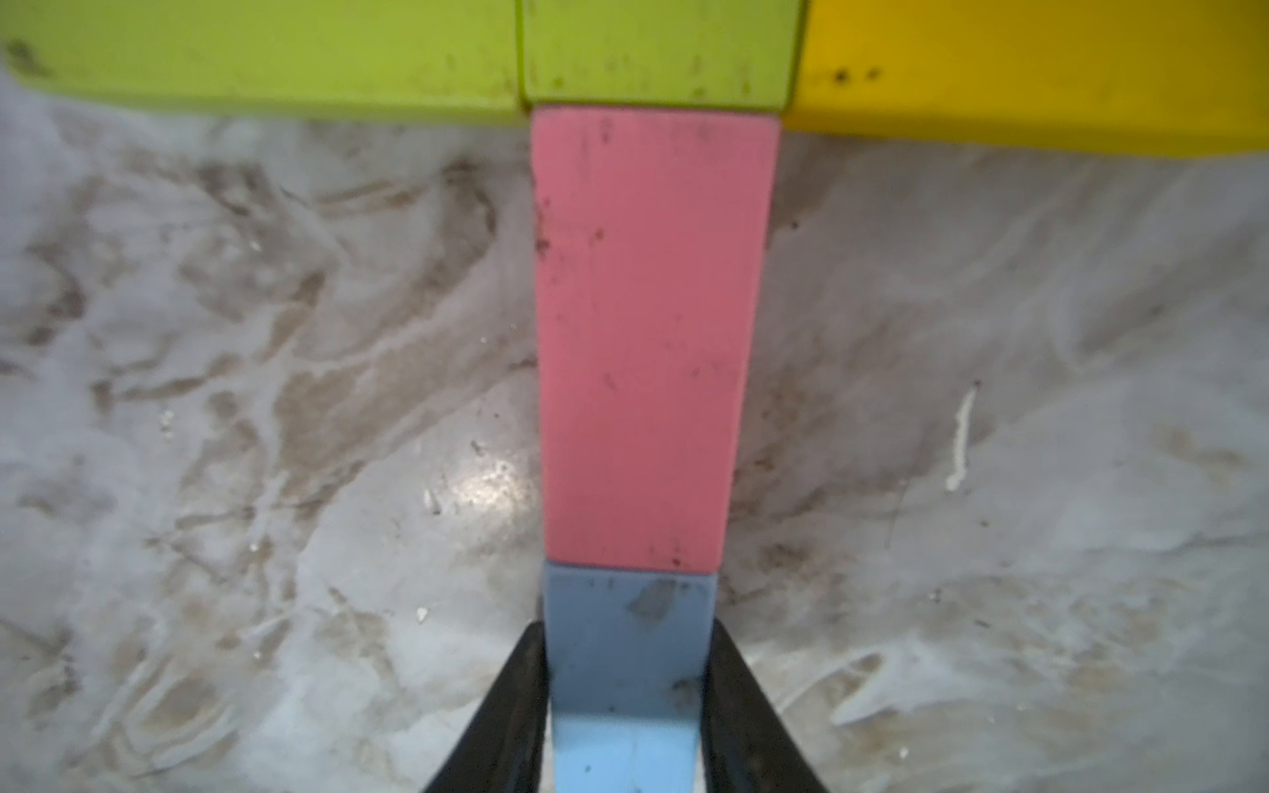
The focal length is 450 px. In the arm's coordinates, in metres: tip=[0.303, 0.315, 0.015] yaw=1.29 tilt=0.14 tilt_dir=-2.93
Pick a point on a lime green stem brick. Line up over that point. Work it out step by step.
Lime green stem brick: pixel (659, 55)
Where the gripper would land: (628, 646)
Gap right in the image ~ 0.004 m
Gap up in the image ~ 0.095 m
Image right, in the arm's axes = (cos(yaw), sin(yaw)) = (cos(1.29), sin(1.29)) = (0.277, 0.961)
Image up, in the arm's axes = (-sin(yaw), cos(yaw)) = (-0.961, 0.277)
Move = gap right * image right + gap up * image up = 0.004 * (0.277, 0.961) + 0.095 * (-0.961, 0.277) = (-0.090, 0.030) m
Goal = tip + move = (0.303, 0.315) + (-0.090, 0.030) = (0.213, 0.345) m
Length of the move = sqrt((-0.090)**2 + 0.030**2) = 0.095 m
Lined up already (within 0.02 m)? 0.095 >= 0.02, so no
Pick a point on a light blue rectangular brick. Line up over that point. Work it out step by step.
Light blue rectangular brick: pixel (628, 692)
Where the gripper would land: (628, 646)
Gap right in the image ~ 0.001 m
Gap up in the image ~ 0.004 m
Image right, in the arm's axes = (cos(yaw), sin(yaw)) = (cos(1.29), sin(1.29)) = (0.277, 0.961)
Image up, in the arm's axes = (-sin(yaw), cos(yaw)) = (-0.961, 0.277)
Move = gap right * image right + gap up * image up = 0.001 * (0.277, 0.961) + 0.004 * (-0.961, 0.277) = (-0.004, 0.002) m
Goal = tip + move = (0.303, 0.315) + (-0.004, 0.002) = (0.299, 0.317) m
Length of the move = sqrt((-0.004)**2 + 0.002**2) = 0.004 m
Lined up already (within 0.02 m)? 0.004 < 0.02, so yes
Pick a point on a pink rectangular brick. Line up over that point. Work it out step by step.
Pink rectangular brick: pixel (645, 344)
Where the gripper would land: (628, 646)
Gap right in the image ~ 0.003 m
Gap up in the image ~ 0.065 m
Image right, in the arm's axes = (cos(yaw), sin(yaw)) = (cos(1.29), sin(1.29)) = (0.277, 0.961)
Image up, in the arm's axes = (-sin(yaw), cos(yaw)) = (-0.961, 0.277)
Move = gap right * image right + gap up * image up = 0.003 * (0.277, 0.961) + 0.065 * (-0.961, 0.277) = (-0.062, 0.021) m
Goal = tip + move = (0.303, 0.315) + (-0.062, 0.021) = (0.241, 0.336) m
Length of the move = sqrt((-0.062)**2 + 0.021**2) = 0.065 m
Lined up already (within 0.02 m)? 0.065 >= 0.02, so no
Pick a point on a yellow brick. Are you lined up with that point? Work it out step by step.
Yellow brick: pixel (1030, 68)
Where the gripper would land: (628, 646)
Gap right in the image ~ 0.044 m
Gap up in the image ~ 0.094 m
Image right, in the arm's axes = (cos(yaw), sin(yaw)) = (cos(1.29), sin(1.29)) = (0.277, 0.961)
Image up, in the arm's axes = (-sin(yaw), cos(yaw)) = (-0.961, 0.277)
Move = gap right * image right + gap up * image up = 0.044 * (0.277, 0.961) + 0.094 * (-0.961, 0.277) = (-0.078, 0.068) m
Goal = tip + move = (0.303, 0.315) + (-0.078, 0.068) = (0.225, 0.383) m
Length of the move = sqrt((-0.078)**2 + 0.068**2) = 0.103 m
Lined up (within 0.02 m)? 0.103 >= 0.02, so no
